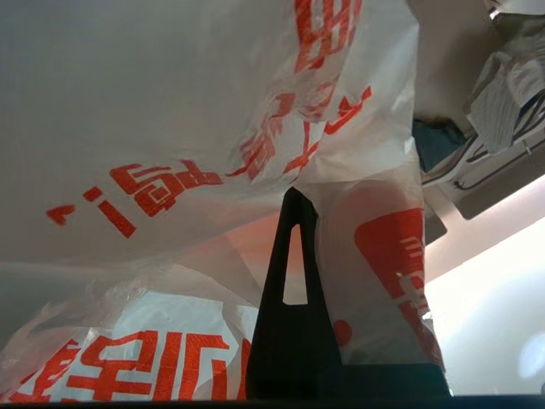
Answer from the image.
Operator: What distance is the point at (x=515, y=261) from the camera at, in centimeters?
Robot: It's roughly 136.4 cm from the lens.
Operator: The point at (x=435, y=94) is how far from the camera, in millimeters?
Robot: It's about 1052 mm away.
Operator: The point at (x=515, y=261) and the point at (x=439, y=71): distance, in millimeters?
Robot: Roughly 824 mm.
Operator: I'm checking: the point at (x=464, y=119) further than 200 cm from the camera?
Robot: no
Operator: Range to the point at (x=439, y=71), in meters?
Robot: About 1.013 m from the camera.
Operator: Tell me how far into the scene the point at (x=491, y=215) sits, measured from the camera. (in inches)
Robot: Depth: 50.8 in.
